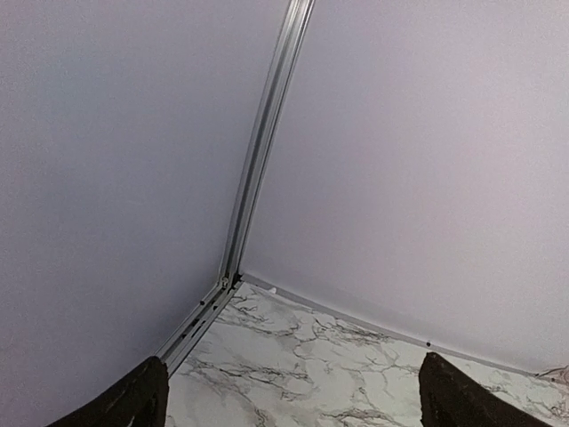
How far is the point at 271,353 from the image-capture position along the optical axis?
41.7 cm

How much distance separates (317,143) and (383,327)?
0.38 meters

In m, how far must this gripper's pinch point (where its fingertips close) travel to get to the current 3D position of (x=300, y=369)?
0.35

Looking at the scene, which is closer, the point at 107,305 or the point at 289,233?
the point at 107,305

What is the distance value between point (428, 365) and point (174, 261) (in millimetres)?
355

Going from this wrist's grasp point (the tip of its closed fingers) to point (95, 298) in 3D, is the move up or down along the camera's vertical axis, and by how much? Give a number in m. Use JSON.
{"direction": "down", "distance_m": 0.021}

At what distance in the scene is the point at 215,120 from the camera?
360 mm

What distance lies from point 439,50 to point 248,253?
0.51 meters

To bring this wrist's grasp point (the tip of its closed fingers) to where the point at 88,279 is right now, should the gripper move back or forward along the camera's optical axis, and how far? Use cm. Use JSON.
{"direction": "forward", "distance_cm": 12.8}

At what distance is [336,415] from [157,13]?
48.6 cm

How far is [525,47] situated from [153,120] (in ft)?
1.84

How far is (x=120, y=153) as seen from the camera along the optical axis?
220 mm

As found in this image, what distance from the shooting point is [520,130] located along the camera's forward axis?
0.39 m

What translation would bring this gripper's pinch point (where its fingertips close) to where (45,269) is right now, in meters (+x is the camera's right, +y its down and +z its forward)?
(-0.182, -0.016, 0.077)

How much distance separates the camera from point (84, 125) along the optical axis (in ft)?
0.56

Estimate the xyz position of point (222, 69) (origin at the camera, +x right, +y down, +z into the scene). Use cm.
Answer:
(-8.1, -18.0, 32.5)

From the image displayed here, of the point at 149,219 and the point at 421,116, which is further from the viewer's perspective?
the point at 421,116

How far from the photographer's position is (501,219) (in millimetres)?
440

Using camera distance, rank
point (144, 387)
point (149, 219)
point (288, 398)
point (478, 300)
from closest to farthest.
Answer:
1. point (144, 387)
2. point (149, 219)
3. point (288, 398)
4. point (478, 300)

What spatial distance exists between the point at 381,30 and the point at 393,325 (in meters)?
0.54

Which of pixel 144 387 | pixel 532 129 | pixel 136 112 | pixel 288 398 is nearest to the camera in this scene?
pixel 144 387

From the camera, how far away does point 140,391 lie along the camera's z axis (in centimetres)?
7.3

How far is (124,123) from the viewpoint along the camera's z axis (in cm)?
21.1

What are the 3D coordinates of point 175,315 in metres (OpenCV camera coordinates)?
(-0.178, 0.148, 0.428)

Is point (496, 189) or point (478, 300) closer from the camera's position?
point (496, 189)

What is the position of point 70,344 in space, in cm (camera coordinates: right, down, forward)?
(-20.2, 11.5, 20.9)

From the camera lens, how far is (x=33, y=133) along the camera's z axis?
0.431 ft
